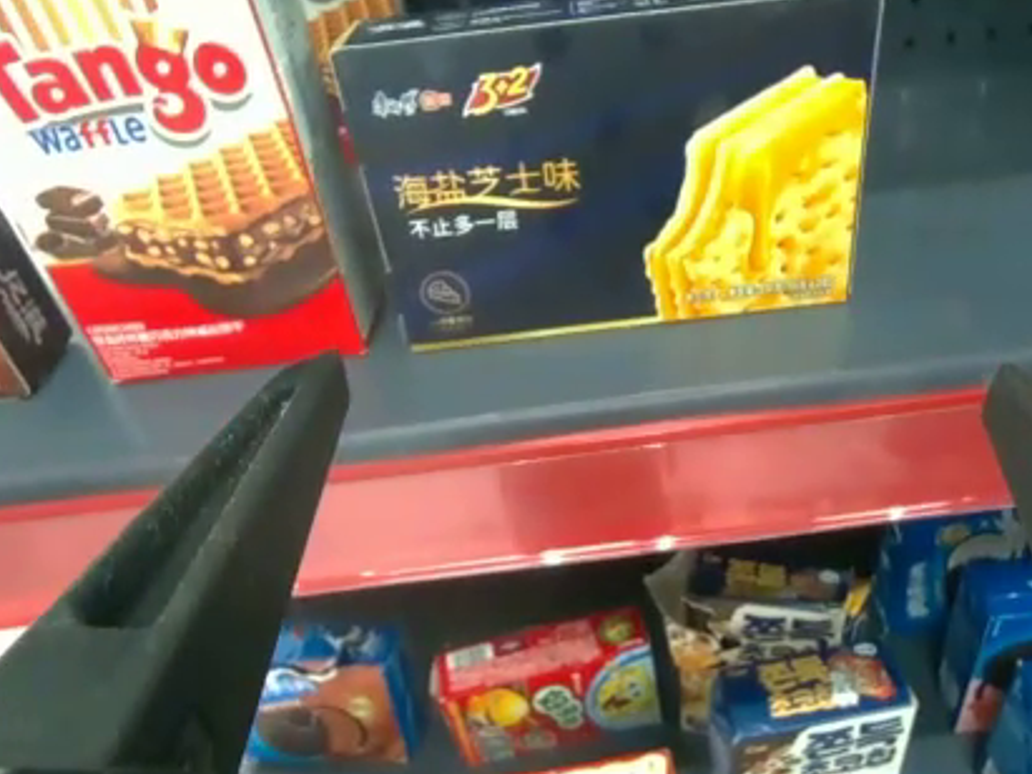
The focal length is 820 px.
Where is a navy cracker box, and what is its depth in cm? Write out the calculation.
Position in the image: (613, 159)
Edges: (365, 187), (867, 133)
Size in pixels = sqrt((867 - 365)**2 + (187 - 133)**2) = 505 px
Real size ~ 15.8 cm
Distance = focal length * real size / size in pixels = 820 * 15.8 / 505 = 25.7 cm
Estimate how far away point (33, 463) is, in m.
0.265
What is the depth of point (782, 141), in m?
0.249
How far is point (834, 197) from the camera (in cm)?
26.0
